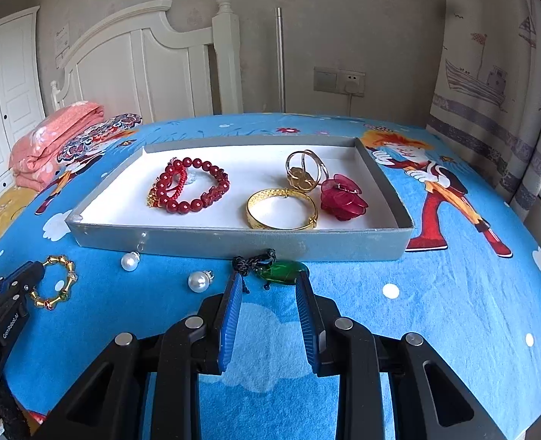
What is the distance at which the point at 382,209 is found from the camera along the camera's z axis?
0.611 ft

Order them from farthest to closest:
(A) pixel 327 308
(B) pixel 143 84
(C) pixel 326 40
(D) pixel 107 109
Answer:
(D) pixel 107 109
(B) pixel 143 84
(C) pixel 326 40
(A) pixel 327 308

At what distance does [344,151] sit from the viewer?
0.273 metres

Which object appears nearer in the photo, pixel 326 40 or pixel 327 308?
pixel 327 308

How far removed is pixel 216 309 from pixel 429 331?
0.422 feet

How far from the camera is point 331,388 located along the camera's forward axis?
94 mm

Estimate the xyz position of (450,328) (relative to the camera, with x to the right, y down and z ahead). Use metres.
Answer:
(0.119, 0.071, 0.107)

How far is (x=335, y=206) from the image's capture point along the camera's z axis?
0.578ft

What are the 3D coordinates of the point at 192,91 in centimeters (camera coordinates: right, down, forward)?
(-30.7, -50.5, 78.5)

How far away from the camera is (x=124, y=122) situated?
0.660 meters

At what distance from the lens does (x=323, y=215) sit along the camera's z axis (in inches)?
7.68

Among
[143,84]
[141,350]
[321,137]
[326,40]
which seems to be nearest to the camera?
[141,350]

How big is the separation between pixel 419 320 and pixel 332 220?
0.107 m

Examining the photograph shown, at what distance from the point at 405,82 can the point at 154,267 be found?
33.46 inches

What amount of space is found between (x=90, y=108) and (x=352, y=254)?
4.471 feet

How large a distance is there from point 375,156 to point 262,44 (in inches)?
25.78

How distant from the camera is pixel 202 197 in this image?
0.206 metres

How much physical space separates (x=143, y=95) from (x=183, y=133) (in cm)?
72.2

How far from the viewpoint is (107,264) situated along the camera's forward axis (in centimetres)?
16.1

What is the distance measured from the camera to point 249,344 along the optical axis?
0.382 ft

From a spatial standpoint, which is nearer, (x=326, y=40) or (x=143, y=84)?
(x=326, y=40)

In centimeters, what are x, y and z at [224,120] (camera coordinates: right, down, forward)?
(-9.4, -20.5, 44.9)

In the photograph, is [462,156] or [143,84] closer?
[462,156]
